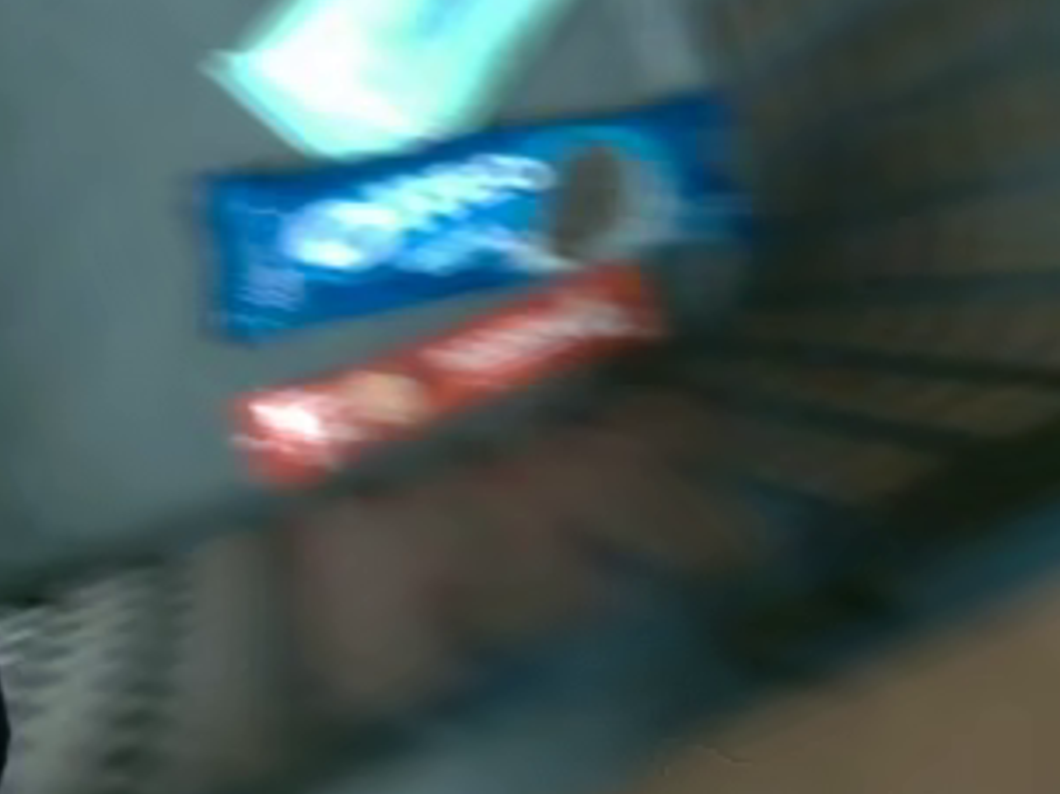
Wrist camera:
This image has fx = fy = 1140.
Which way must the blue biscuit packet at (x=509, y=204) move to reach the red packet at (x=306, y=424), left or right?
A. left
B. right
A
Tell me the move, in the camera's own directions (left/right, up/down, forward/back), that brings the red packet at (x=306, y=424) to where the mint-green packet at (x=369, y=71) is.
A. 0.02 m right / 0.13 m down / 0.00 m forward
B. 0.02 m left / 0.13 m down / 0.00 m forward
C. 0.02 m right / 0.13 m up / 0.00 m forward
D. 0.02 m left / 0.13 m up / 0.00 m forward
C
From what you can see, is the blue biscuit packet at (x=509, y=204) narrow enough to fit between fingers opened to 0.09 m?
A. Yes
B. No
A
